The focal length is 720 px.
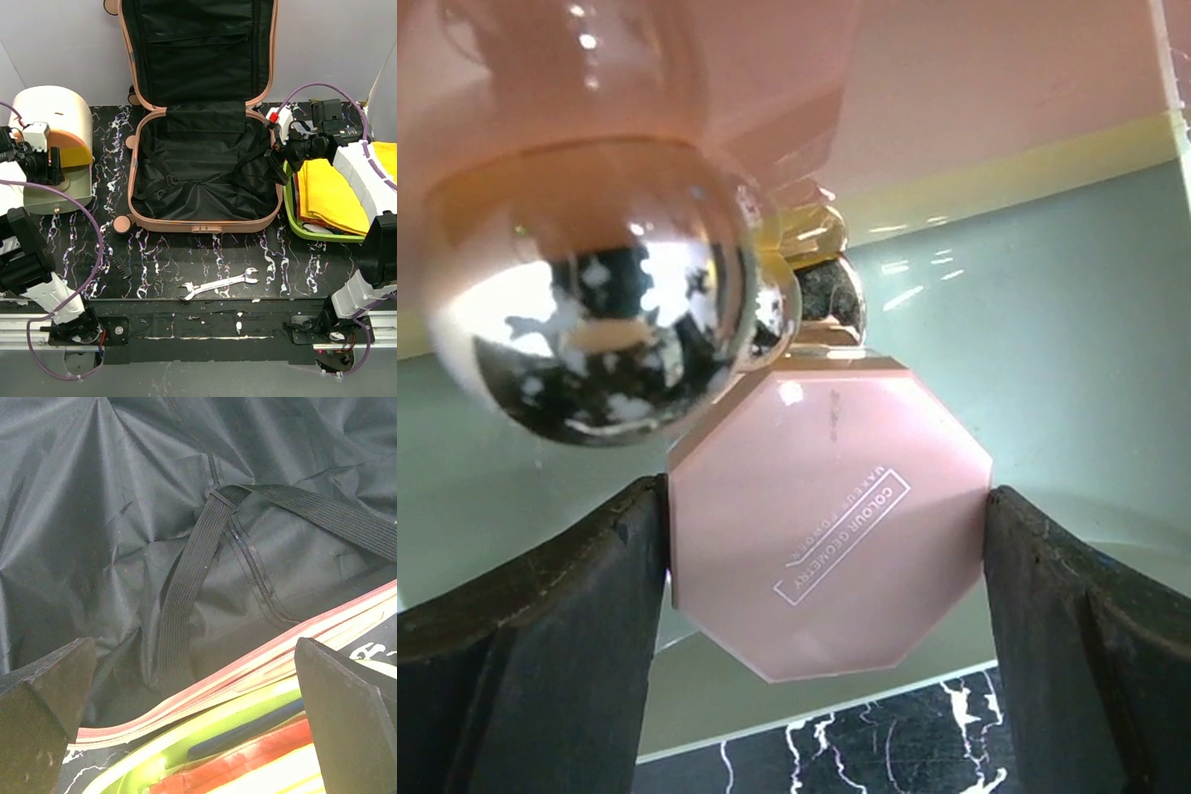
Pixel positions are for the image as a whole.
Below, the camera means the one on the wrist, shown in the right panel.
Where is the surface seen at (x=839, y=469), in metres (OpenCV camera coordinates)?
(0.008, 0.013, 0.130)

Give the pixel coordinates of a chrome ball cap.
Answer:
(590, 298)

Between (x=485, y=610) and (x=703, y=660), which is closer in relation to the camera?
(x=485, y=610)

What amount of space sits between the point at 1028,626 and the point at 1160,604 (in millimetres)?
30

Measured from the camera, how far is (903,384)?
0.418 feet

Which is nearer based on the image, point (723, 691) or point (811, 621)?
point (811, 621)

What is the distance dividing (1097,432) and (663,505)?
13.8 cm

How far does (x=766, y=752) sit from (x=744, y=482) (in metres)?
0.199

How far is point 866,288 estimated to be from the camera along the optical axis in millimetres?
238

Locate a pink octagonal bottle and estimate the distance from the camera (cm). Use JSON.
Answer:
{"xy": [828, 515], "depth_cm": 13.2}

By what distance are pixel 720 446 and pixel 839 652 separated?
4.8 centimetres

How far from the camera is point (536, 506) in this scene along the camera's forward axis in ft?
0.871

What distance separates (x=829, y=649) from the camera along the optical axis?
0.139 m

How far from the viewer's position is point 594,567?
0.322ft

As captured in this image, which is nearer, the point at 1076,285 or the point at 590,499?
the point at 1076,285

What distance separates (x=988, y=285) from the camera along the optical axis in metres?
0.226

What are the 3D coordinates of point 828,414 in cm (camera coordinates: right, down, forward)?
(0.6, 0.3, 12.8)

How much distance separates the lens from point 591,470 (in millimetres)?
256

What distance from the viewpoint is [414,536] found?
269 millimetres
